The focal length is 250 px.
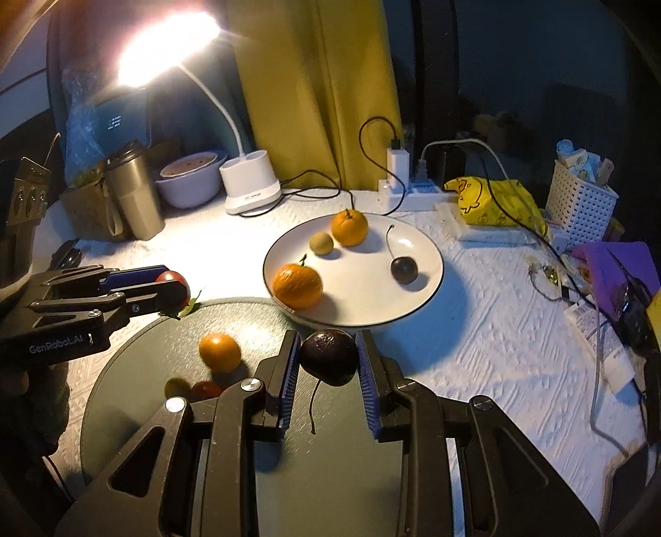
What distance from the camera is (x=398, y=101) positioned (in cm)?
29.6

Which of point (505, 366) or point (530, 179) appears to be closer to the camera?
point (505, 366)

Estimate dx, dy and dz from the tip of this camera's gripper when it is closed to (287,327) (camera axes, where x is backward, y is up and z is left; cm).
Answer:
(-9.0, -1.4, 3.6)

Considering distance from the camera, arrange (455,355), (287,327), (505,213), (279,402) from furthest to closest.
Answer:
(505,213) > (287,327) > (455,355) > (279,402)

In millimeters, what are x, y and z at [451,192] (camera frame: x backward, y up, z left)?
(-344, 119, -189)

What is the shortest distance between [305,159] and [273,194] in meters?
0.091

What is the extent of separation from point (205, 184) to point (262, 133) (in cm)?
13.4

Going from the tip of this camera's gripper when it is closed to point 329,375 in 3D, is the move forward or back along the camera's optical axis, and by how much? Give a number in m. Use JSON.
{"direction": "back", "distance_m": 0.028}

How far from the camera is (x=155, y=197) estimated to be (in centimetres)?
34.8

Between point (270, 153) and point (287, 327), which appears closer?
point (287, 327)

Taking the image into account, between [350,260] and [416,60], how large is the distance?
0.365 metres

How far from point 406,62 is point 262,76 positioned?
24.1 cm

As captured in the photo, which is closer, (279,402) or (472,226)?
(279,402)

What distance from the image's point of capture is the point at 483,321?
0.662 ft

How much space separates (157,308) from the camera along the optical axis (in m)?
0.127

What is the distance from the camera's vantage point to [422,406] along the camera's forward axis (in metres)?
0.064

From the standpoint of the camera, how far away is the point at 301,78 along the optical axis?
11.43 inches

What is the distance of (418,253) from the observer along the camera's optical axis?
0.259m

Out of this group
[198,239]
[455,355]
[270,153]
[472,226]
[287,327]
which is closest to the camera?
[455,355]

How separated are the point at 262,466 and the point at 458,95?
0.545 meters

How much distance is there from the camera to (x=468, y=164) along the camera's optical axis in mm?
309

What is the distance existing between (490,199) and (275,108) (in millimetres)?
345

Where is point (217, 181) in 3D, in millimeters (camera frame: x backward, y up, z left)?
(-418, 164, 203)

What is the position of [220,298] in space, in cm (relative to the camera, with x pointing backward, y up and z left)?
(-25.4, -2.9, 11.3)

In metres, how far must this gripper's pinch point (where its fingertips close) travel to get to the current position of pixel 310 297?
0.082

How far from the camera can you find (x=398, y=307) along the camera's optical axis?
0.711 ft

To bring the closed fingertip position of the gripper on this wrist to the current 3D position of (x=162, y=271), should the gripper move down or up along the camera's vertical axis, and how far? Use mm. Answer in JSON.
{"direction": "up", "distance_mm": 36}
